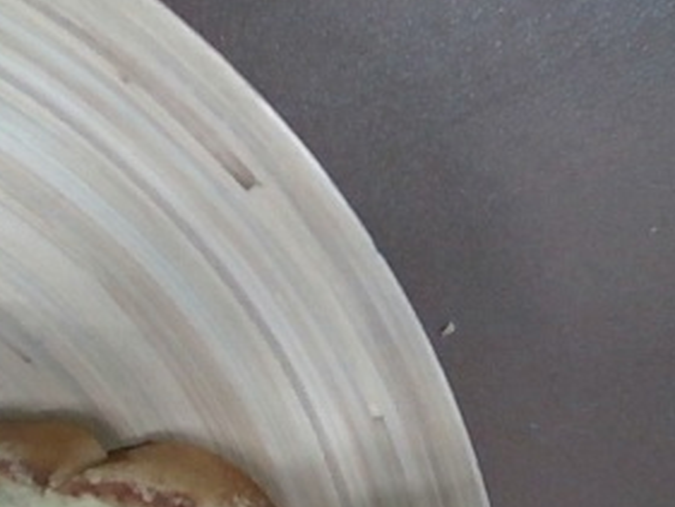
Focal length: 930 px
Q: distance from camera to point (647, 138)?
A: 0.19 meters.
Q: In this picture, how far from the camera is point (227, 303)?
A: 0.15 meters.
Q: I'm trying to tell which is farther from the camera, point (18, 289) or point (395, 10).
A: Point (395, 10).
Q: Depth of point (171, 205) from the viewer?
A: 0.15 meters.
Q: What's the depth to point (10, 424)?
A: 0.16 meters.
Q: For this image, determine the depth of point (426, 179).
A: 0.19 meters.
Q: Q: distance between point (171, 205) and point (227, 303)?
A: 0.02 meters.
